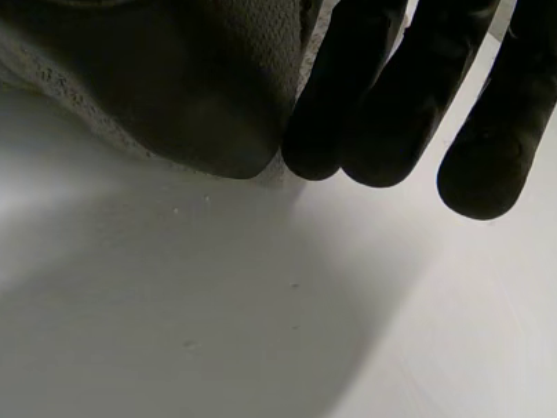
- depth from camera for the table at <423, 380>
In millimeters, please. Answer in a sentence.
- The table at <423, 380> sits 265 mm from the camera.
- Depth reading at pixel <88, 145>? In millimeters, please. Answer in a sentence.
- Pixel <88, 145> has a depth from the camera of 257 mm.
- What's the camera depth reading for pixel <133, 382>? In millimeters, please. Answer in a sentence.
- From the lens, pixel <133, 382> is about 205 mm away.
